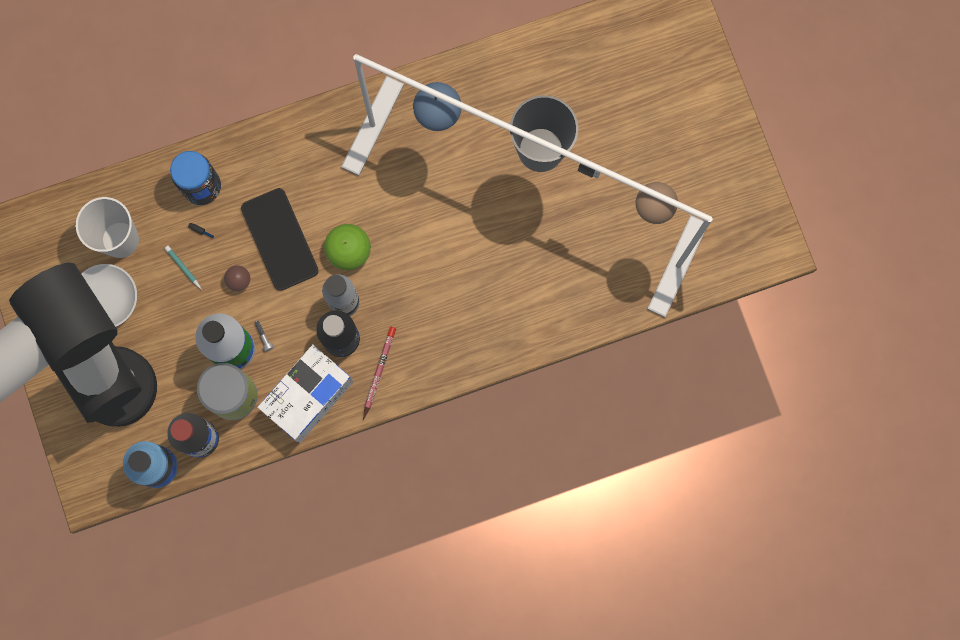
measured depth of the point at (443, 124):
223cm.
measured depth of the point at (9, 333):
196cm.
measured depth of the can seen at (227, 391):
237cm.
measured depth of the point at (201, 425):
235cm.
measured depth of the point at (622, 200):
252cm.
